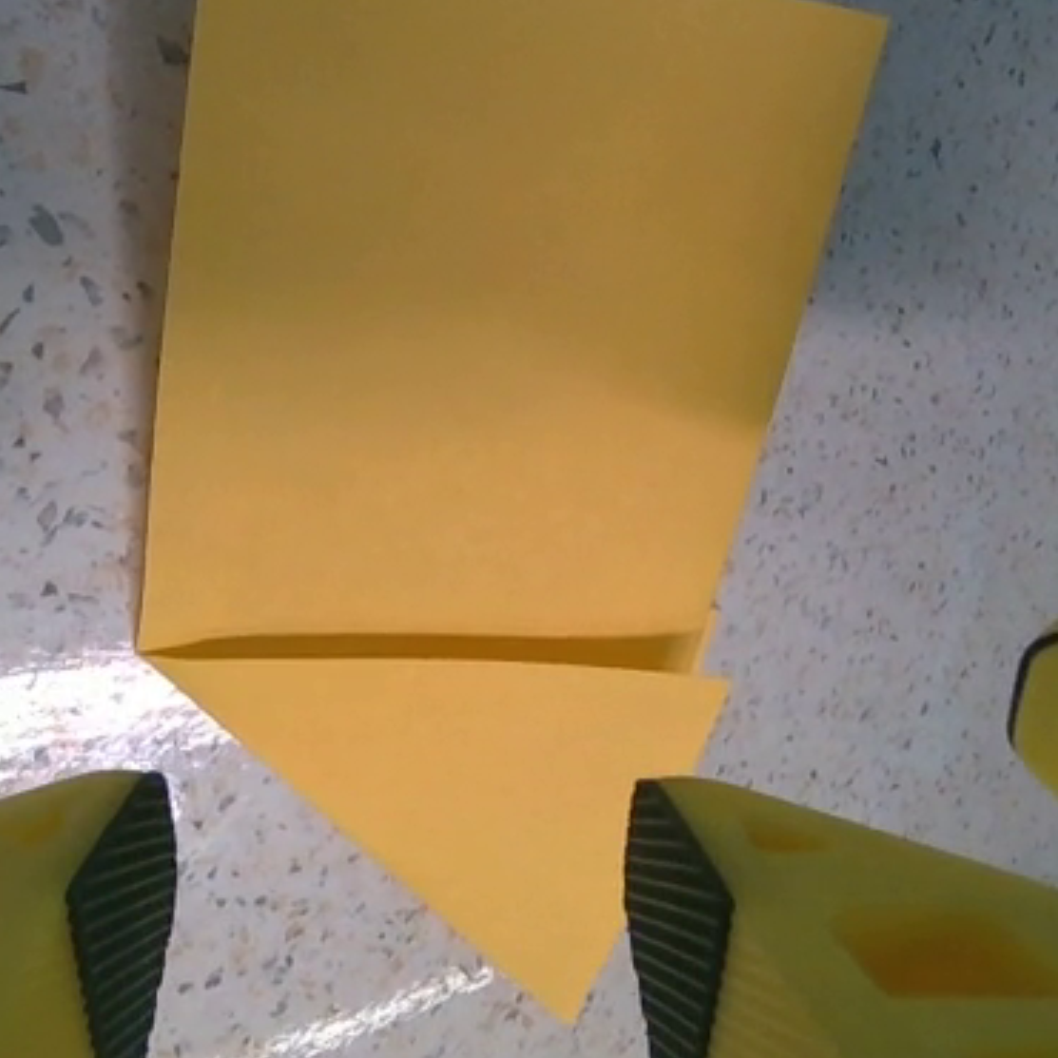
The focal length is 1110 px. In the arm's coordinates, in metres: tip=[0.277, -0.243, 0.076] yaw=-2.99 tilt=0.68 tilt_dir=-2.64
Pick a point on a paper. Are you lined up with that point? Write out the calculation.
Paper: pixel (471, 335)
Where the gripper would land if lowered straight down: (97, 576)
Gap right in the image ≈ 0.048 m
Gap up in the image ≈ 0.029 m
Image right, in the arm's axes = (cos(yaw), sin(yaw)) = (cos(-2.99), sin(-2.99)) = (-0.989, -0.151)
Image up, in the arm's axes = (-sin(yaw), cos(yaw)) = (0.151, -0.989)
Move = gap right * image right + gap up * image up = 0.048 * (-0.989, -0.151) + 0.029 * (0.151, -0.989) = (-0.043, -0.036) m
New position = tip + move = (0.277, -0.243) + (-0.043, -0.036) = (0.234, -0.279) m
Length of the move = sqrt((-0.043)^2 + (-0.036)^2) = 0.056 m
Lined up (within 0.02 m)? 0.056 >= 0.02, so no
